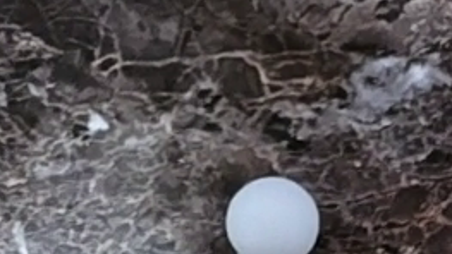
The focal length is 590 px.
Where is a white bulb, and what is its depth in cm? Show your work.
Location: (272, 213)
Edges: (227, 232), (318, 232)
Span in the image = 318 - 227 = 91 px
Actual span ≈ 1.6 cm
Depth = focal length × actual span / span in the image = 590 × 1.6 / 91 = 10.4 cm
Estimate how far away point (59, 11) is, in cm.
11.0
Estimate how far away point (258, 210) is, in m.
0.099
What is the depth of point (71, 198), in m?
0.108
